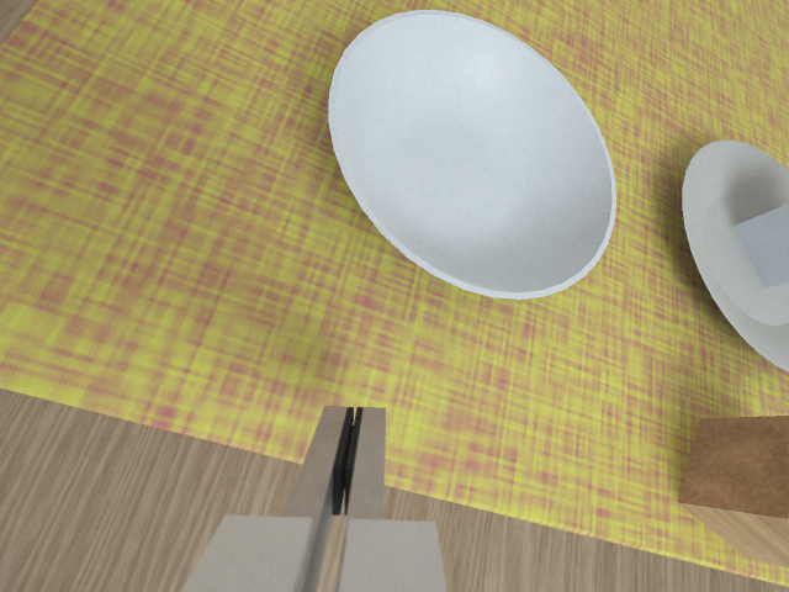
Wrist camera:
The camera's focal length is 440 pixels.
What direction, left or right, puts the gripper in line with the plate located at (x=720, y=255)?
Right, I think.
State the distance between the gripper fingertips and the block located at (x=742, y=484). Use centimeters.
Around 19.8 centimeters, I'd say.
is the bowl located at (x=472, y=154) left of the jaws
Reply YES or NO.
NO.
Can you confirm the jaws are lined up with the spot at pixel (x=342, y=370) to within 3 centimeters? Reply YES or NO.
YES.
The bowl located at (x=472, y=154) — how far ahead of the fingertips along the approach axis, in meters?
I'd say 0.106 meters.
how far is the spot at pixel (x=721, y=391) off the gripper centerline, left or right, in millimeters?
Roughly 221 millimeters right.
